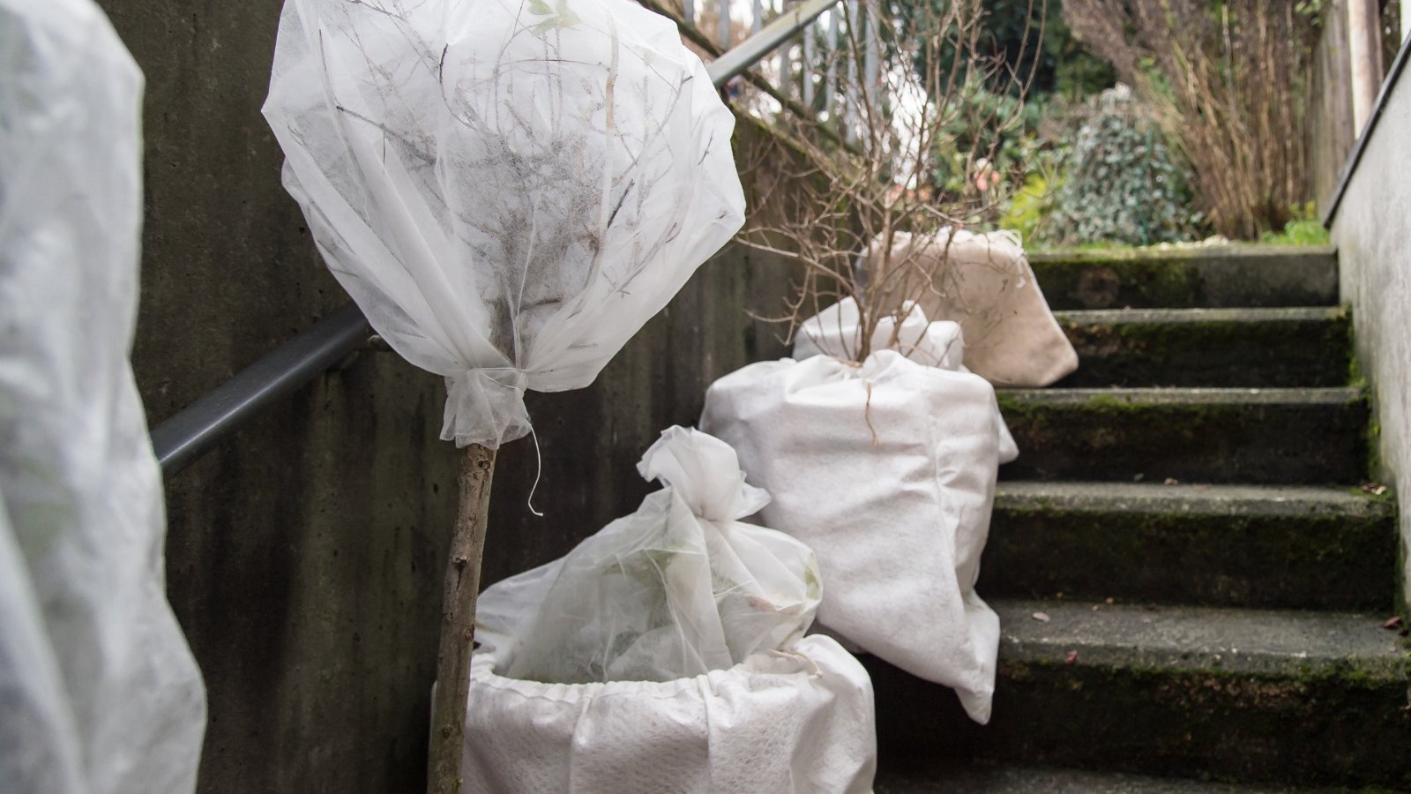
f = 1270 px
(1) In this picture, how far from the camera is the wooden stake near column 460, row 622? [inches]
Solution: 57 in
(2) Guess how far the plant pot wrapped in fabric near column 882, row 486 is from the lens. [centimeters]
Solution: 214 cm
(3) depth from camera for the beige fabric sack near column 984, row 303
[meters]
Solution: 2.94 m
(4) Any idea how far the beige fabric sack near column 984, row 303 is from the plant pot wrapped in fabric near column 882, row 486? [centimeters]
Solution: 95 cm
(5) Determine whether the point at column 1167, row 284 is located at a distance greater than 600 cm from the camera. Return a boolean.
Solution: false
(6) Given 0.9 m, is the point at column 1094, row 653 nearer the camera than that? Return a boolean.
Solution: false
